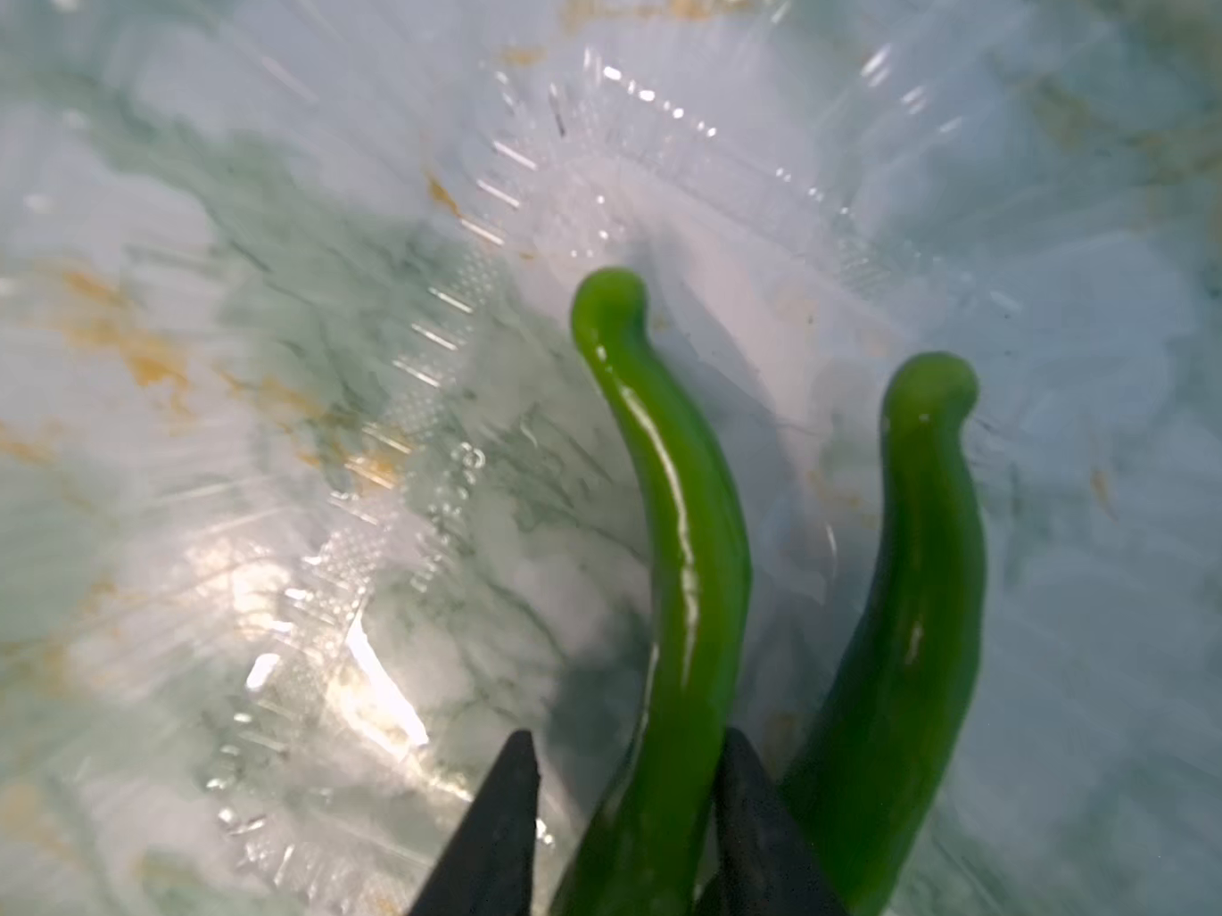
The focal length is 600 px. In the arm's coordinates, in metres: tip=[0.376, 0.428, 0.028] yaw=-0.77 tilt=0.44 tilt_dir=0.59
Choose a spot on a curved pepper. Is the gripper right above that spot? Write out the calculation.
Curved pepper: pixel (620, 901)
Where the gripper would land: (611, 764)
Offset right in the image ~ 0.000 m
Offset up in the image ~ -0.015 m
Image right, in the arm's axes = (cos(yaw), sin(yaw)) = (cos(-0.77), sin(-0.77)) = (0.718, -0.696)
Image up, in the arm's axes = (-sin(yaw), cos(yaw)) = (0.696, 0.718)
Move = offset right * image right + offset up * image up = 0.000 * (0.718, -0.696) + (-0.015) * (0.696, 0.718) = (-0.010, -0.011) m
Goal = tip + move = (0.376, 0.428) + (-0.010, -0.011) = (0.366, 0.417) m
Distance to move = sqrt((-0.010)**2 + (-0.011)**2) = 0.015 m
Lined up (within 0.02 m)? 0.015 < 0.02, so yes
